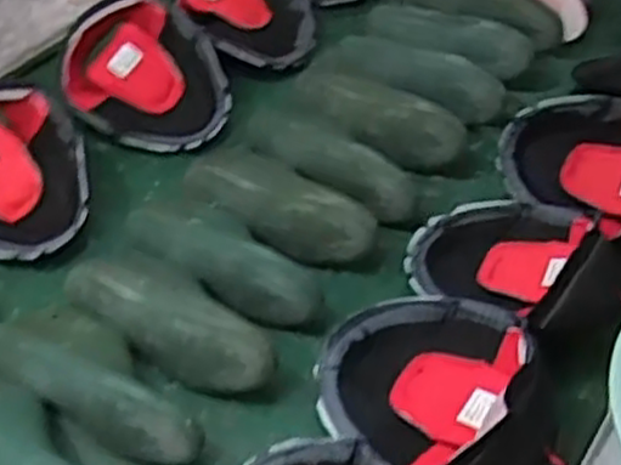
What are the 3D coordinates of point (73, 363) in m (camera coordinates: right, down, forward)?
(-0.193, 0.107, 0.734)

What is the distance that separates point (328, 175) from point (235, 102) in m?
0.159

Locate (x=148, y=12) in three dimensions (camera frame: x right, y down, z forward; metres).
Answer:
(-0.183, -0.250, 1.014)

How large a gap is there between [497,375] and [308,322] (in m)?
0.186

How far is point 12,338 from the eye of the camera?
792 mm

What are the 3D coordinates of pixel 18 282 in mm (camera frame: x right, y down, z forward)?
(-284, 49, 879)

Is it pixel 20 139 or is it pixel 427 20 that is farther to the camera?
pixel 427 20

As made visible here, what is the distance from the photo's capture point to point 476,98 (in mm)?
1039

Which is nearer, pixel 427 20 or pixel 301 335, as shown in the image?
pixel 301 335

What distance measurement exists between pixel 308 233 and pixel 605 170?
331 mm

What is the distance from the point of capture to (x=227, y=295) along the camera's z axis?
85.7cm

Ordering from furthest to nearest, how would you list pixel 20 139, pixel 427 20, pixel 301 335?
pixel 427 20, pixel 20 139, pixel 301 335

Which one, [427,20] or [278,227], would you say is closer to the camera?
[278,227]

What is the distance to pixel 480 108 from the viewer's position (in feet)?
3.402

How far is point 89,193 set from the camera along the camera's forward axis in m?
0.906

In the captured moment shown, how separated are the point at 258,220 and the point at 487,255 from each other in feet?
0.772

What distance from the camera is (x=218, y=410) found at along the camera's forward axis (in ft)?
2.573

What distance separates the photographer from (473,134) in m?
1.015

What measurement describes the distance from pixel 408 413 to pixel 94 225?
379mm

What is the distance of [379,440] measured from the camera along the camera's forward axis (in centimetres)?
76.8

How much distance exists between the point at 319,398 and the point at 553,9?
2.160 feet

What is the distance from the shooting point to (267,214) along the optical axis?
2.973 ft

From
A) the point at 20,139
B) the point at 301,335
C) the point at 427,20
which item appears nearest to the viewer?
the point at 301,335
